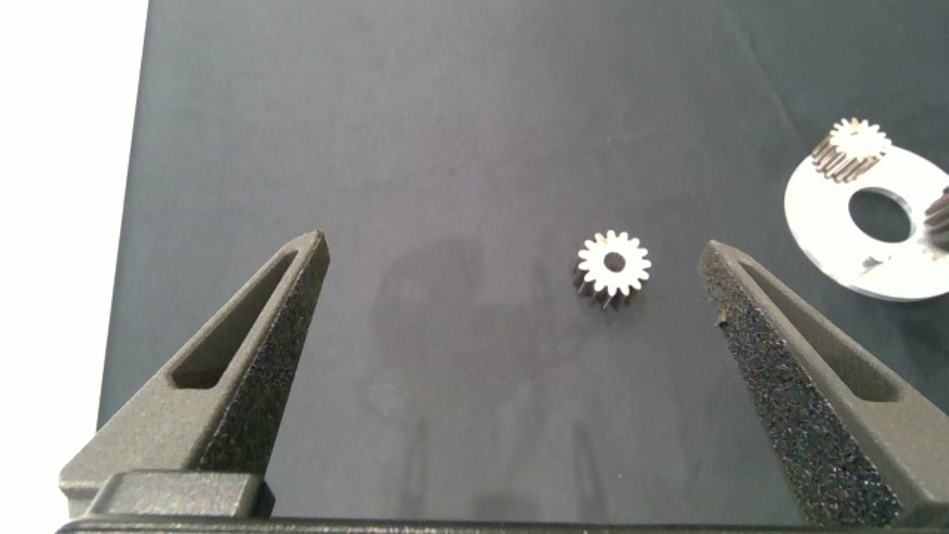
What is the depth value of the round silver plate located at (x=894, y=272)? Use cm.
Approx. 35.0 cm.
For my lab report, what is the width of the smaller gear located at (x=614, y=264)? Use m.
Approx. 0.046 m.
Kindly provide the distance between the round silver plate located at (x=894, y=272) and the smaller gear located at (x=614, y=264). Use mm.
Approx. 208 mm.
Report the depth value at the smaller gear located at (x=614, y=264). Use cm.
Approx. 34.7 cm.
